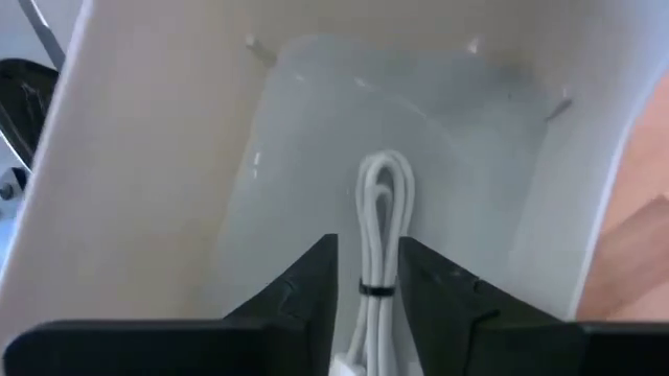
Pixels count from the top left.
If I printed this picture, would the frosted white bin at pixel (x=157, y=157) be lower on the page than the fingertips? No.
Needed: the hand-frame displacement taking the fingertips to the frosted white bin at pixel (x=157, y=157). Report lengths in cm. 8.4 centimetres left, 2.1 centimetres up and 3.7 centimetres forward, relative to the hand.
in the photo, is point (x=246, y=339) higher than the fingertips No.
